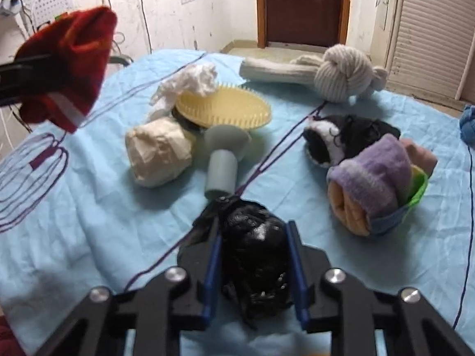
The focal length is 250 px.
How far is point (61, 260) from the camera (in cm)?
12.4
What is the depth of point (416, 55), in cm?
151.1
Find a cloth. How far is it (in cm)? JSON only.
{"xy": [79, 38], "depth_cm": 8.9}
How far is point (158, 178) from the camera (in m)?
0.162
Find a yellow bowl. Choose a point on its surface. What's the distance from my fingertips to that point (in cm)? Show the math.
Where the fingertips would meet: at (255, 238), depth ≈ 12.9 cm
Yellow bowl: at (239, 106), depth ≈ 20.4 cm
Forward = object depth - fingertip depth = 20.4 - 12.9 = 7.5 cm
Right of the fingertips ≈ -1.3 cm
Down from the fingertips ≈ -8.7 cm
Straight-line distance = sqrt(forward^2 + right^2 + down^2) = sqrt(7.5^2 + (-1.3)^2 + (-8.7)^2) = 11.6 cm
